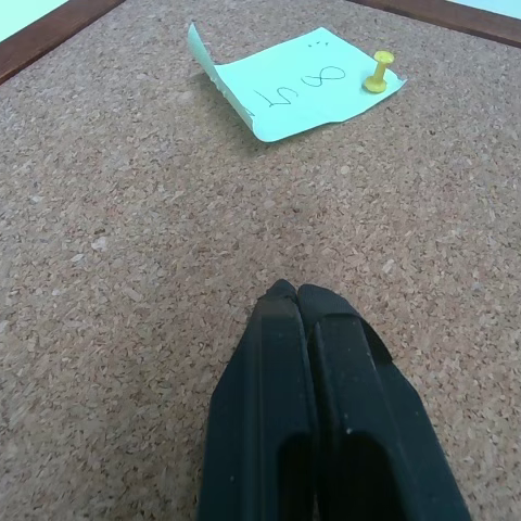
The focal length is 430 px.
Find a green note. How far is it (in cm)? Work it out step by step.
Pixel: (294, 84)
Opposite edges: (212, 82), (400, 88)
Size in pixels = sqrt((400 - 212)^2 + (88 - 82)^2) = 188 px
Actual size: about 6.8 cm
Distance = focal length * actual size / size in pixels = 430 * 6.8 / 188 = 15.6 cm
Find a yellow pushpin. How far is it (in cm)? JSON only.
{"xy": [382, 67], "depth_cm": 14.4}
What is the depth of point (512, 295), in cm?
10.8
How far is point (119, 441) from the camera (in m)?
0.087
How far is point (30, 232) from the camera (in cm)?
11.6
